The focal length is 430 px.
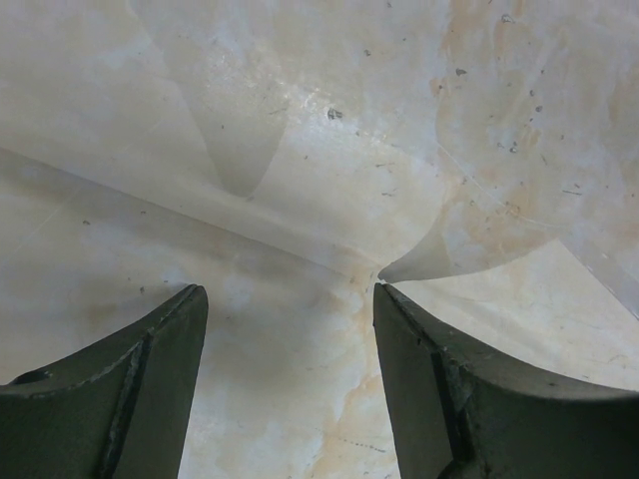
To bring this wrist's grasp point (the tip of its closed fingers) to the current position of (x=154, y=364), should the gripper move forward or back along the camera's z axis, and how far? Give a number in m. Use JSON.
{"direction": "back", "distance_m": 0.057}

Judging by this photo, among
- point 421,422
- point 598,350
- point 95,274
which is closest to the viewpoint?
point 421,422

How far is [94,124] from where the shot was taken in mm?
131

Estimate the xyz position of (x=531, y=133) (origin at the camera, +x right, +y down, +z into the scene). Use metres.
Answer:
(0.091, -0.046, 0.192)

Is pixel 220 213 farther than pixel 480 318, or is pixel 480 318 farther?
pixel 480 318

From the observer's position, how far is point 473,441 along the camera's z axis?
0.07 meters

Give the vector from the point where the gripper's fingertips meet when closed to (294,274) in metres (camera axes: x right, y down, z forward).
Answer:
(0.001, -0.006, 0.014)

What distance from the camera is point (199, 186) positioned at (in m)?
0.15

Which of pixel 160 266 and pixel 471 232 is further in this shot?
pixel 471 232

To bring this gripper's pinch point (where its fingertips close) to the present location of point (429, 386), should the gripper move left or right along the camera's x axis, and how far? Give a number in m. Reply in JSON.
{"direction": "right", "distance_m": 0.035}

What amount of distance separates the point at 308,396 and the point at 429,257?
7.6 cm

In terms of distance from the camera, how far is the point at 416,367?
103 millimetres

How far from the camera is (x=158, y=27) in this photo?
0.13 metres

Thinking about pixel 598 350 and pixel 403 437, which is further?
pixel 598 350

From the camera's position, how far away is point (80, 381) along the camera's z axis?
66 millimetres

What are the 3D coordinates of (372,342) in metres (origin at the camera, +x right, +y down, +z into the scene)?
(0.022, 0.043, 0.180)

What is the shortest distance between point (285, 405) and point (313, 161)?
96 mm

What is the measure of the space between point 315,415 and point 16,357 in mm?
111

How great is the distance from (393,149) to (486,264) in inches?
2.70

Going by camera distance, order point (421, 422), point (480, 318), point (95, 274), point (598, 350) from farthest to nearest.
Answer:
point (598, 350) > point (480, 318) > point (95, 274) > point (421, 422)

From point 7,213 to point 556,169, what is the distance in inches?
8.52

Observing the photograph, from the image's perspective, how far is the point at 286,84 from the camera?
151 mm

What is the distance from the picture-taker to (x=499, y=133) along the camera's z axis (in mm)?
186

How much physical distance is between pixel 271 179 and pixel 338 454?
0.12 m

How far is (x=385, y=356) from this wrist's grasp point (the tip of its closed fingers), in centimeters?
3.8

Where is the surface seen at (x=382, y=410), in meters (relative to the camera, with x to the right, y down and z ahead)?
(0.027, 0.073, 0.187)

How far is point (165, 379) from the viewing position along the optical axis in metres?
0.10
